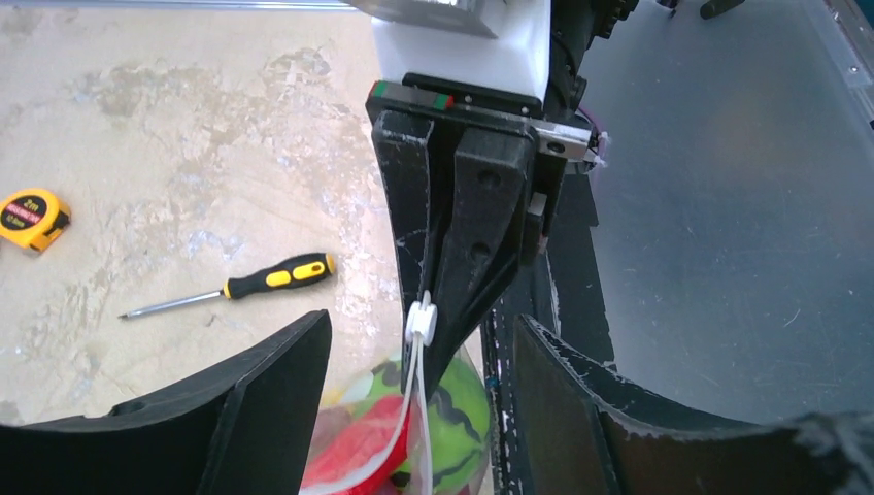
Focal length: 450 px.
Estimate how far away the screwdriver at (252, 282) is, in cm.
41.8
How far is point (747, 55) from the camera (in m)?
0.61
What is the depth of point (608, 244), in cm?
46.9
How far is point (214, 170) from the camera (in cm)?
48.7
